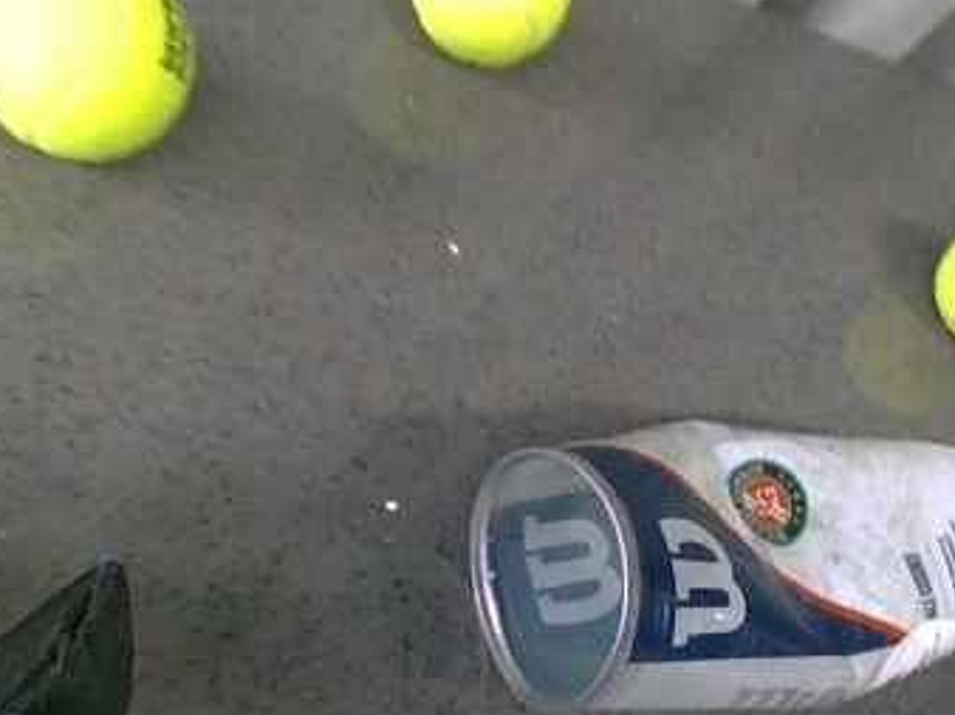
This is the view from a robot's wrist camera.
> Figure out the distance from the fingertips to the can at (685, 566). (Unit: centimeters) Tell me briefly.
The can at (685, 566) sits 21.8 cm from the gripper's fingertips.
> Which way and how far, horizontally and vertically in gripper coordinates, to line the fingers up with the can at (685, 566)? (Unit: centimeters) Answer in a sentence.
The gripper should go 4.8 cm to the right and 13.2 cm down.
